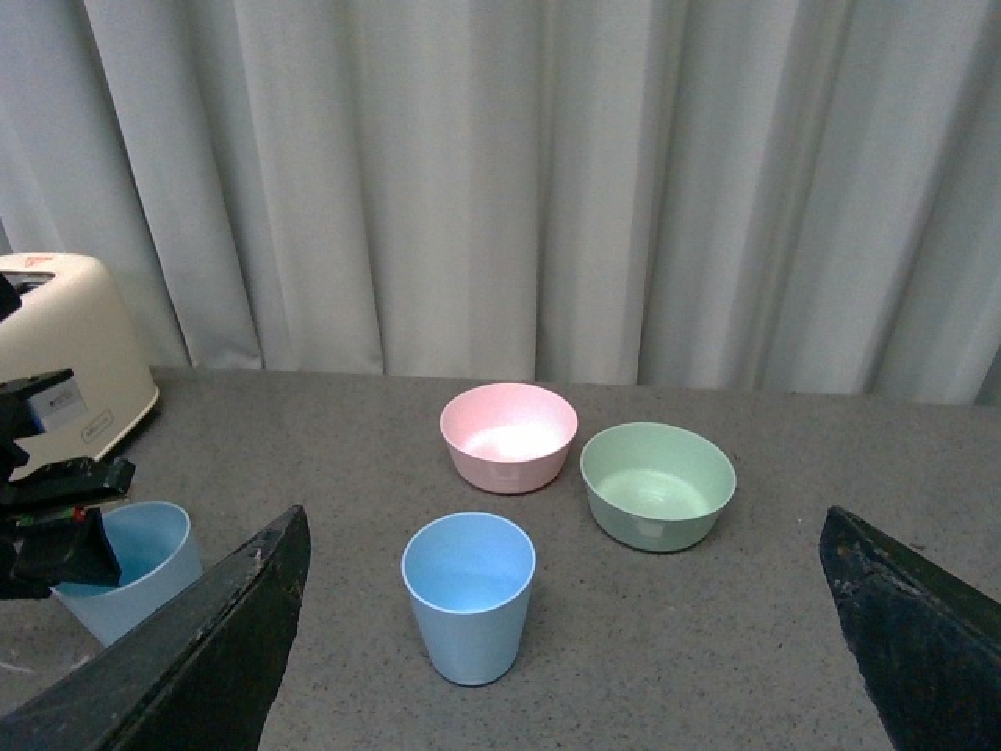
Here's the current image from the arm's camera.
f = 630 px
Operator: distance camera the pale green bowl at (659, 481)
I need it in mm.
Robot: 540 millimeters
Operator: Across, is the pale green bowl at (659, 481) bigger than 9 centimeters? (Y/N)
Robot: Y
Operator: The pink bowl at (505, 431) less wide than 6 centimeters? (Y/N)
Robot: N
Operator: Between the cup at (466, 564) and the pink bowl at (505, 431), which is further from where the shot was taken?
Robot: the pink bowl
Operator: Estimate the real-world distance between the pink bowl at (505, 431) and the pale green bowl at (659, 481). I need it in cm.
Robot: 15.3 centimeters
